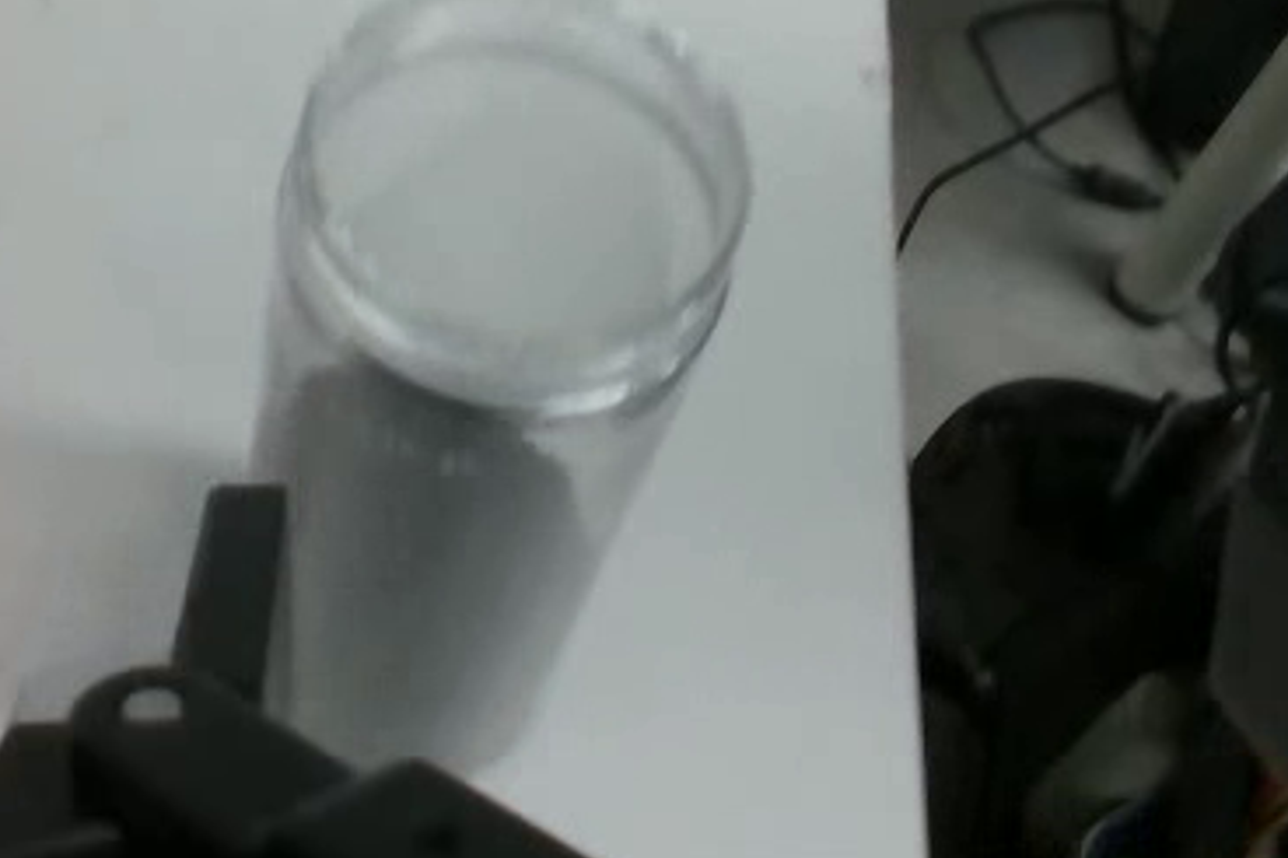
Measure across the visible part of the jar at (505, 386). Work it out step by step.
Real span ≈ 6.1 cm
Edges: (273, 309), (664, 440)
Span in pixels = √((664 − 273)² + (440 − 309)²) = 412 px
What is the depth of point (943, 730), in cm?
82.7
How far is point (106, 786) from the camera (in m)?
0.135
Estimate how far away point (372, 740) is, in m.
0.393
